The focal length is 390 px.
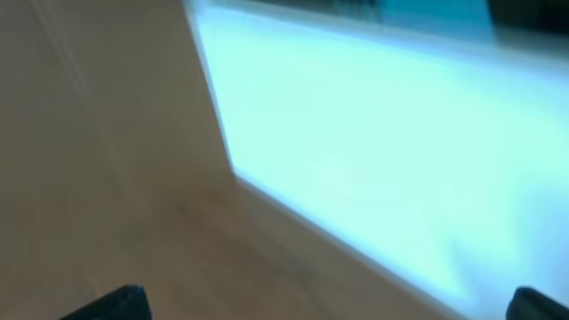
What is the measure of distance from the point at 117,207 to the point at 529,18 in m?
0.702

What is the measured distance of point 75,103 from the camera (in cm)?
63.6

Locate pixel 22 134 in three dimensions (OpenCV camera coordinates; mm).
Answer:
(-382, -37, 608)

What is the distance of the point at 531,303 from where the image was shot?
79 mm

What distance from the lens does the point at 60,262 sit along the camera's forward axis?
71.4cm

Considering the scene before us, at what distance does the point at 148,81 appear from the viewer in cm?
69.1

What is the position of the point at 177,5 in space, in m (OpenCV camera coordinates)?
(-0.177, -0.258, 0.676)

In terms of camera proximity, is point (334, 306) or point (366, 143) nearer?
point (366, 143)

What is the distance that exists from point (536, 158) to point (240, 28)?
474 mm

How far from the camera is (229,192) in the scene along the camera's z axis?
88.4 cm

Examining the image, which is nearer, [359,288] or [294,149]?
[359,288]

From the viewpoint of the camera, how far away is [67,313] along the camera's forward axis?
66.8cm

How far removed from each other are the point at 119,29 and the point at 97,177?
0.823ft

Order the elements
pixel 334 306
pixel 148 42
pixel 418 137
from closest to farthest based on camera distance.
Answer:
pixel 418 137, pixel 334 306, pixel 148 42

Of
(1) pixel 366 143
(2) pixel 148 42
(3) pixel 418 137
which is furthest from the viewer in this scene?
(2) pixel 148 42

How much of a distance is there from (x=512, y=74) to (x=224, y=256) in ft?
1.839

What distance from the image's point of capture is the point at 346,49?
490mm

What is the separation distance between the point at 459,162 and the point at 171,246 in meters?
0.562

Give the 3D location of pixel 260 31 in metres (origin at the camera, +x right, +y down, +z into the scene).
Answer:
(-0.035, -0.195, 0.603)

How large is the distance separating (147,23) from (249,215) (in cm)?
39.9

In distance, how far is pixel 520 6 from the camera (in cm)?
31.8

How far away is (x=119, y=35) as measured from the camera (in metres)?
0.638

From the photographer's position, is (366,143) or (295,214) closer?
(366,143)
